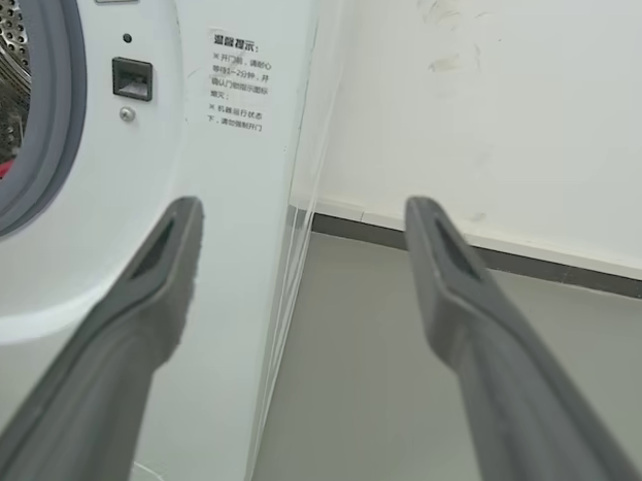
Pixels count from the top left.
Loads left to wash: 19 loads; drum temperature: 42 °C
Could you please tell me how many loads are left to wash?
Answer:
19 loads
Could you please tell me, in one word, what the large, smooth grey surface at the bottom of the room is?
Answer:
Floor
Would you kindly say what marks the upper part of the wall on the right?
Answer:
Faint brownish scuffs
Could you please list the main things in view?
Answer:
Washing machine, wall, floor, gripper fingers
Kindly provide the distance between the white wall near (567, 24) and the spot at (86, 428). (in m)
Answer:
0.889
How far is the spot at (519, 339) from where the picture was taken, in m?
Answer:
0.078
